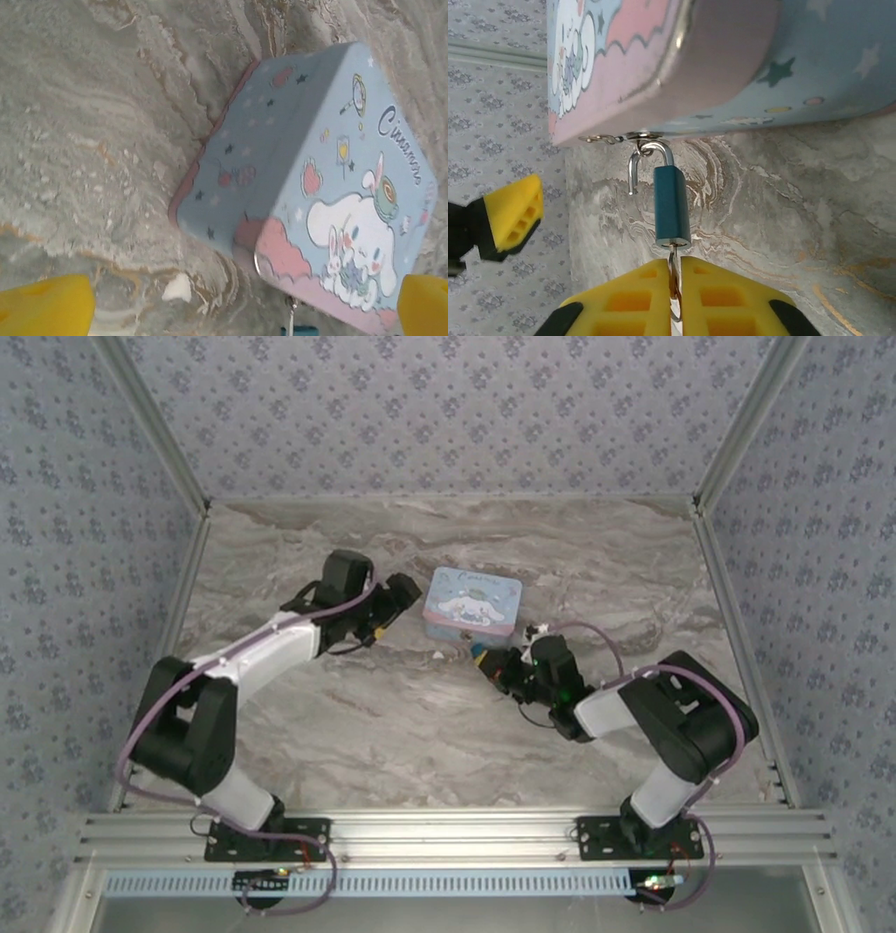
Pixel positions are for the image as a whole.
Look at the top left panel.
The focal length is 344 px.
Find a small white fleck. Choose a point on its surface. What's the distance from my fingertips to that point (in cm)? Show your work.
Where the fingertips would meet: pixel (245, 294), depth: about 9.3 cm
Small white fleck: pixel (176, 287), depth: about 20.9 cm
Forward = object depth - fingertip depth = 20.9 - 9.3 = 11.6 cm
Right of the fingertips: about -4.0 cm
Down from the fingertips: about 4.0 cm
Total distance = sqrt(forward^2 + right^2 + down^2) = sqrt(11.6^2 + (-4.0)^2 + 4.0^2) = 12.9 cm
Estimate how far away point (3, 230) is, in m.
0.145
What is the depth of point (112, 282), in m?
0.181
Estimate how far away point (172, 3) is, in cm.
18.5
